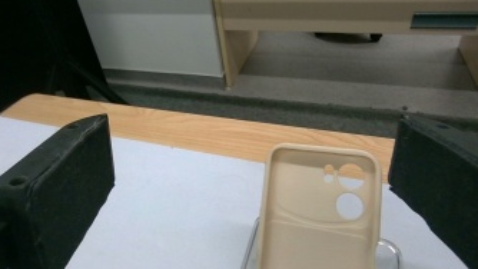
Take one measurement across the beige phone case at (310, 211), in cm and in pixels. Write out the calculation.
Real span ≈ 8.2 cm
Opposite edges: (261, 211), (379, 211)
Apparent span = 379 − 261 = 118 px
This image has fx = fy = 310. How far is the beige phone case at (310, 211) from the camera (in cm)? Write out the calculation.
Distance = focal length × real span ÷ apparent span = 310 × 8.2 ÷ 118 = 21.5 cm
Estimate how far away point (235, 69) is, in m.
1.71
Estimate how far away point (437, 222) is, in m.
0.08
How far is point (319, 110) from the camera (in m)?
1.42
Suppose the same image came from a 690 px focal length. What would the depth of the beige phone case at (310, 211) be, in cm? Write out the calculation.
Distance = focal length × real span ÷ apparent span = 690 × 8.2 ÷ 118 = 47.9 cm
